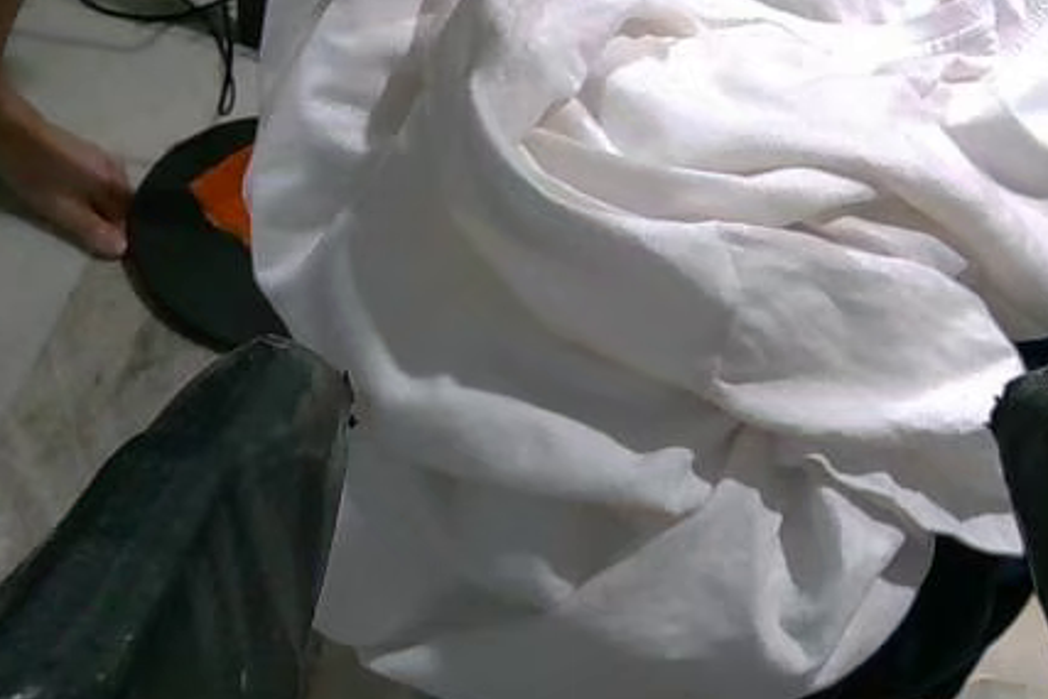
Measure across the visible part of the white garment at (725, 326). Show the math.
Actual size ≈ 22.3 cm
Edges: (264, 285), (1014, 353)
Apparent size = √((1014 - 264)² + (353 - 285)²) = 753 px
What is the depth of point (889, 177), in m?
0.287
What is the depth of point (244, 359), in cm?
9.0
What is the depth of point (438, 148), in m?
0.261
